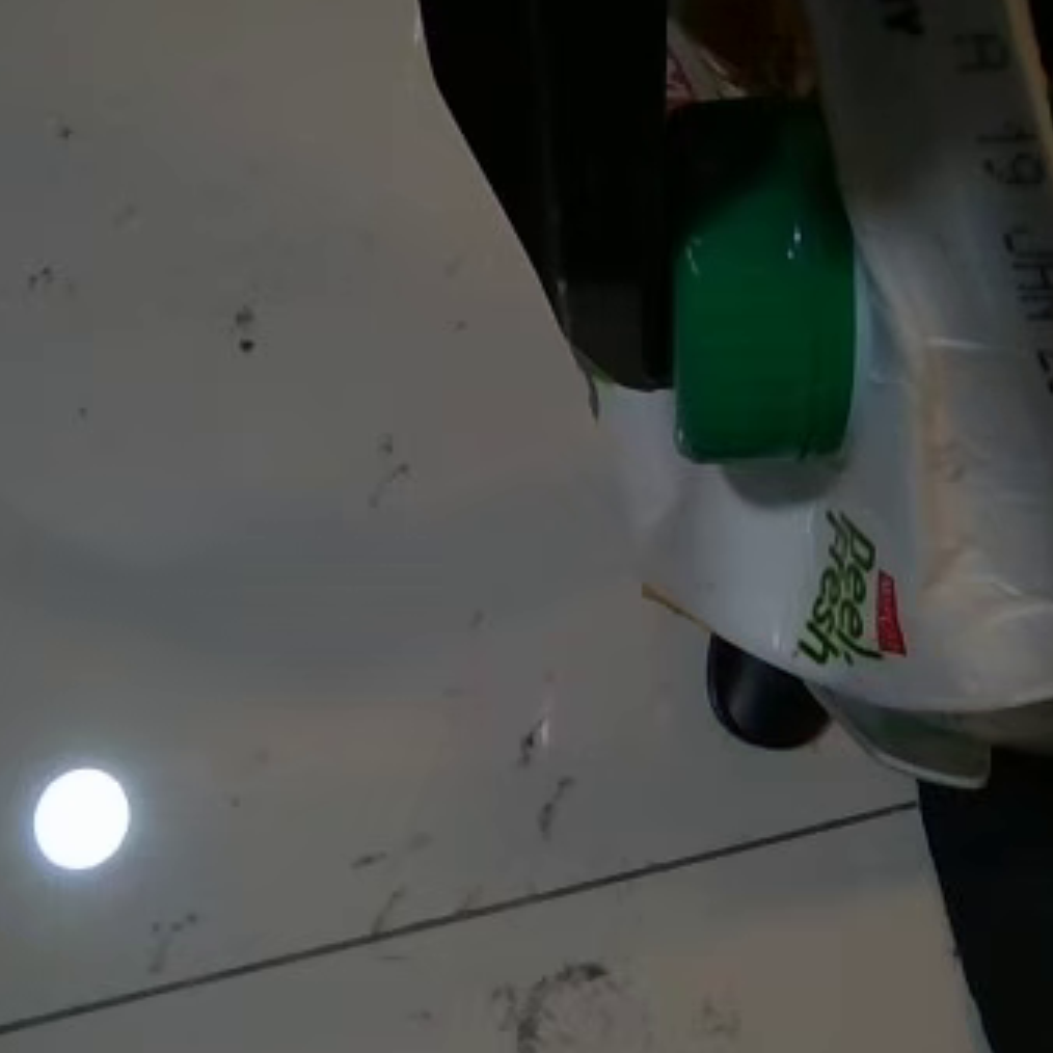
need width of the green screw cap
12 mm
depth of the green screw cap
84 mm
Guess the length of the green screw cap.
25 mm
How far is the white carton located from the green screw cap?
16 mm
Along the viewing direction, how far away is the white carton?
85 mm
